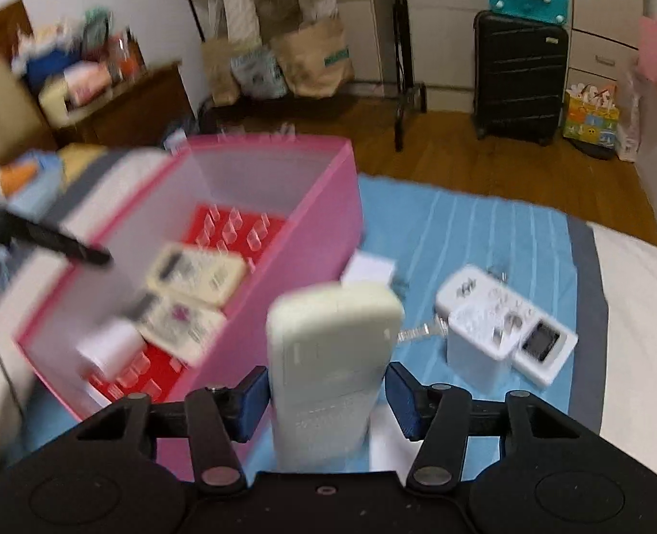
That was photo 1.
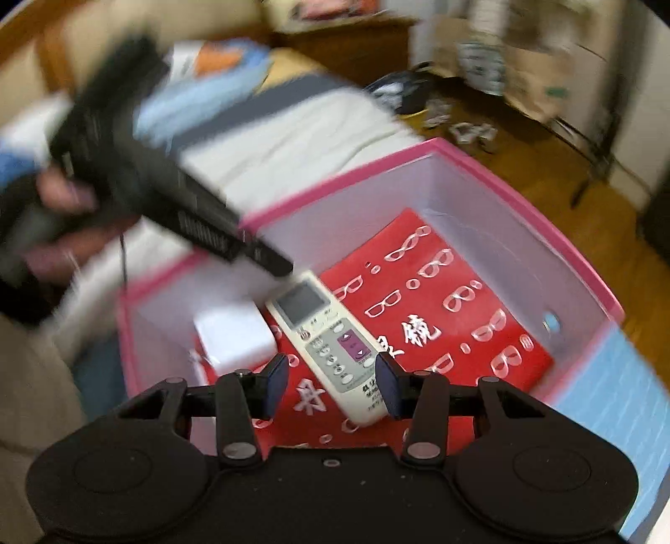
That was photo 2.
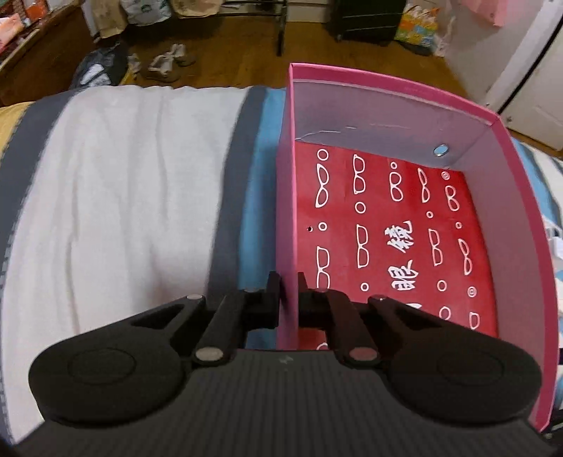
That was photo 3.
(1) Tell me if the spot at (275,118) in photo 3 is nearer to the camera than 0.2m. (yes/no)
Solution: No
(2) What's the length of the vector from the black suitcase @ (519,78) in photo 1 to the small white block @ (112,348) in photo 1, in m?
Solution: Straight line: 1.438m.
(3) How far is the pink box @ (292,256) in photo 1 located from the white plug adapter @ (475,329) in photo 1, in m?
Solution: I get 0.131m.
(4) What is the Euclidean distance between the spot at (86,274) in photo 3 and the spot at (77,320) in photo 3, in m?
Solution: I get 0.047m.
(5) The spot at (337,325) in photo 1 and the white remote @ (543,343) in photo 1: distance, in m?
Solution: Close to 0.210m.
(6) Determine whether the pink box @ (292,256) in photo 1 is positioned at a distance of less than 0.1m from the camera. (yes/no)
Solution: No
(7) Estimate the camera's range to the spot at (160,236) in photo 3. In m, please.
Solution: About 0.219m.
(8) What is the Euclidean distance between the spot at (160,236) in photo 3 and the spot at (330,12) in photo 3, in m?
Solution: It's about 1.512m.
